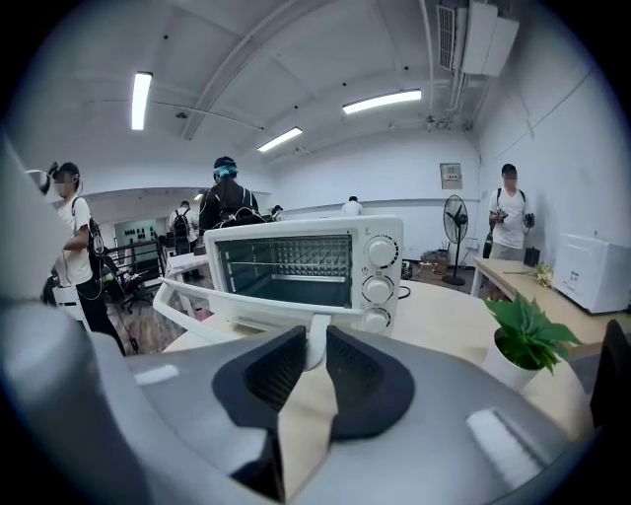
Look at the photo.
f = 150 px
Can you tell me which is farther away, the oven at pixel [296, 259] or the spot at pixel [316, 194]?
the spot at pixel [316, 194]
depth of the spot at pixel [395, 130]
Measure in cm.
about 256 cm
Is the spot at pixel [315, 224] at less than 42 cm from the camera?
yes
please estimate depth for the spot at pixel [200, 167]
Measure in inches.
about 112 in
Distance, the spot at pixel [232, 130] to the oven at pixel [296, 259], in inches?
about 165 in
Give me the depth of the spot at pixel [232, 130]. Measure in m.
about 2.73 m
